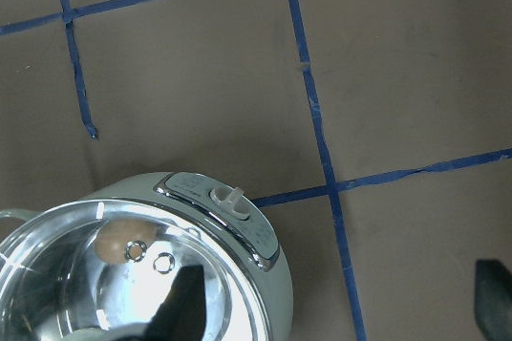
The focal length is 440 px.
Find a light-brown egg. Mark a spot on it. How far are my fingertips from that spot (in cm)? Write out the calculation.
Where the fingertips would meet: at (337, 274), depth ≈ 16.0 cm
Light-brown egg: at (122, 238), depth ≈ 39.5 cm
Forward = object depth − fingertip depth = 39.5 − 16.0 = 23.5 cm
Right of the fingertips ≈ -17.7 cm
Down from the fingertips ≈ 5.6 cm
Distance = √(forward² + right² + down²) = √(23.5² + (-17.7)² + 5.6²) = 29.9 cm
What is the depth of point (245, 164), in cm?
46.0
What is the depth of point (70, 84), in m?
0.472
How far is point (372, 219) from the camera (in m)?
0.452
